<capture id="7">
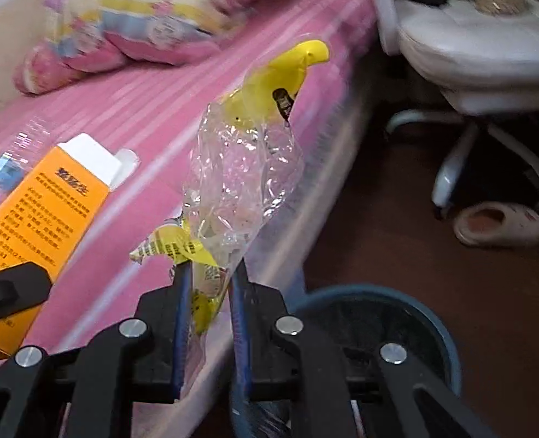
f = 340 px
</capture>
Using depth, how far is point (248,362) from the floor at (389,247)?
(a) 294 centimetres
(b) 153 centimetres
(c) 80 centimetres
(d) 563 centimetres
c
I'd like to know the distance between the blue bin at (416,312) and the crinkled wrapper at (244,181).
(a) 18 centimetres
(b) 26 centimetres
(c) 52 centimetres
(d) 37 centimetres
d
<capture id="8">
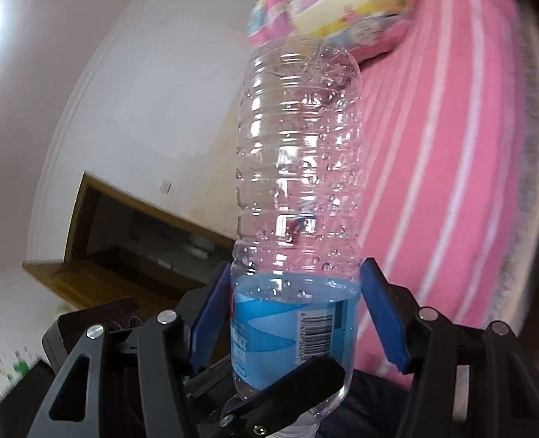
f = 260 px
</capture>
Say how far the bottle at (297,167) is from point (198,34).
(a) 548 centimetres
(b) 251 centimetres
b
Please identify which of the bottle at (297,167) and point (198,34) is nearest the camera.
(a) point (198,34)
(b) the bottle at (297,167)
b
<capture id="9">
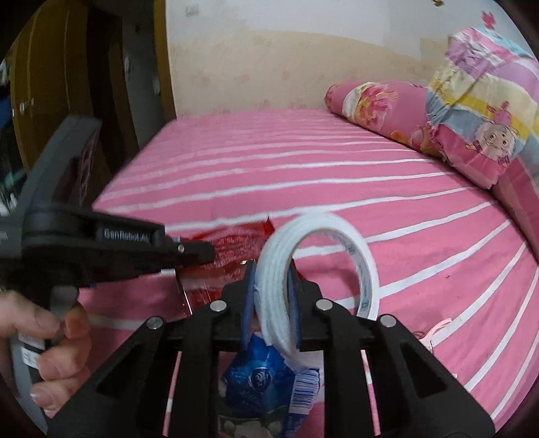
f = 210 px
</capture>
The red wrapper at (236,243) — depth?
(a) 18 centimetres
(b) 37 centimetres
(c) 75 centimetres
a
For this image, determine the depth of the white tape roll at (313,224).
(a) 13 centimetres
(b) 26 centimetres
a
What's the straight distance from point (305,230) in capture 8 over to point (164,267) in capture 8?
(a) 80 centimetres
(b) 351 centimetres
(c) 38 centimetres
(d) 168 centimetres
b
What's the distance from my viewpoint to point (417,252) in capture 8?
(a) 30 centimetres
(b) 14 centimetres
a
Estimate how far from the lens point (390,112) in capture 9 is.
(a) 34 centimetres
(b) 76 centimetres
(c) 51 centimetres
c
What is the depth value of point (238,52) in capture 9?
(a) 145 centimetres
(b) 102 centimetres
b
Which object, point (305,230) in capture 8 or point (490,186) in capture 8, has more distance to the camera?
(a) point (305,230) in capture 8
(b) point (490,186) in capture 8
b
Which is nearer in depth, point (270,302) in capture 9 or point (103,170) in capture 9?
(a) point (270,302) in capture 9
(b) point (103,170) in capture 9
a
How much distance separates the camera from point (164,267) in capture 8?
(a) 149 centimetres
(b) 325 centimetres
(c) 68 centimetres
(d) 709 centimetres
b
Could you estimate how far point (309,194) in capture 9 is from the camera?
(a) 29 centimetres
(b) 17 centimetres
a
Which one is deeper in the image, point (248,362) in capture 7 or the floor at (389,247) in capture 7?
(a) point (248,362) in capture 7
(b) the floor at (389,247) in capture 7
b
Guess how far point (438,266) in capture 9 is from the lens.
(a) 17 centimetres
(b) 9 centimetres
a
